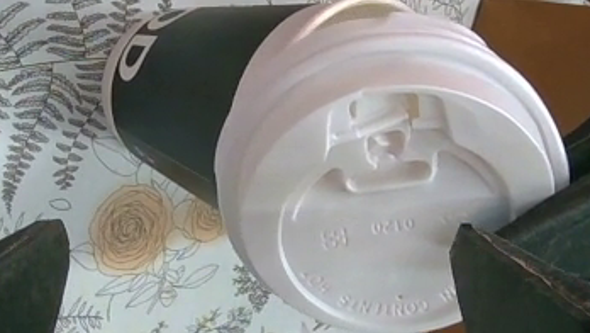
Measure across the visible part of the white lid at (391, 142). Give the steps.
Real span: about 8.2 cm
Endpoints: (276, 291), (474, 36)
Apparent span = sqrt((474 - 276)^2 + (291 - 36)^2) = 323 px
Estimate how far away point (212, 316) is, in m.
0.33
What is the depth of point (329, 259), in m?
0.17
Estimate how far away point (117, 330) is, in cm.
29.0
